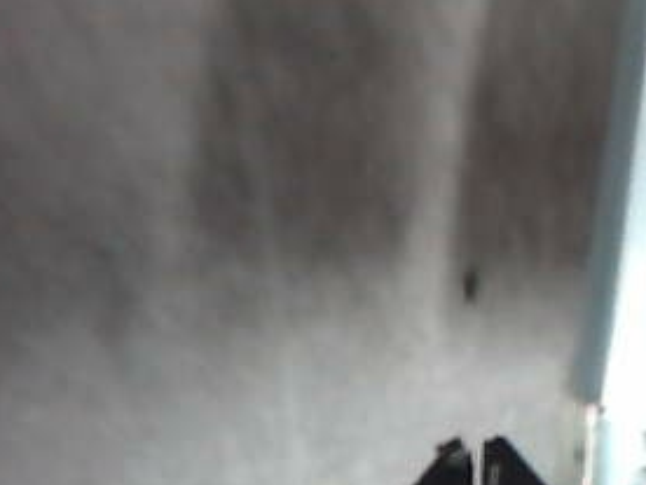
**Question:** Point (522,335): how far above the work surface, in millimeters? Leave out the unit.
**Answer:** 0

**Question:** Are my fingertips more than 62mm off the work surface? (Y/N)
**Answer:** N

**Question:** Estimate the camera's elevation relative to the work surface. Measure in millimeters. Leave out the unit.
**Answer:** 136

